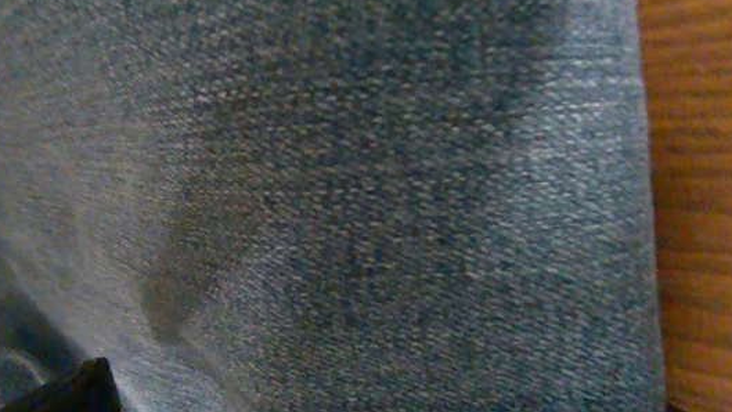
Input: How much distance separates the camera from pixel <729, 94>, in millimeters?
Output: 82 mm
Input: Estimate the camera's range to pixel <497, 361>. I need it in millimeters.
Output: 65 mm
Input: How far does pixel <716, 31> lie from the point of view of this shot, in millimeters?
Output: 83 mm
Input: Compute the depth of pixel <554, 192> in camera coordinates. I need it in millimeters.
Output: 62 mm
